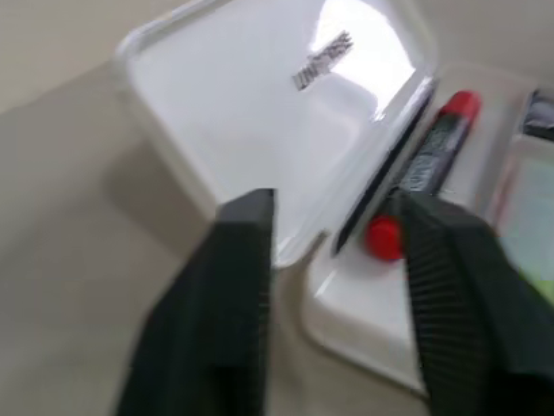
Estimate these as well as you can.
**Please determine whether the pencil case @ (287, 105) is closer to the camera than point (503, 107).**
yes

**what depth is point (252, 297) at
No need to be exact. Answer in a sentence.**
Point (252, 297) sits 7 centimetres from the camera.

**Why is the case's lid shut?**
It isn't; the lid is open.

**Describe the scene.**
An open white plastic case lies on a plain, light greyish-beige surface, with a red-ended dark marker inside. Two black gripper fingers extend from the bottom of the view, and bright light reflects off the shiny lid. The image is somewhat blurry.

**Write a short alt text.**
Black gripper fingers reach toward an open white plastic case holding a marker with red ends.

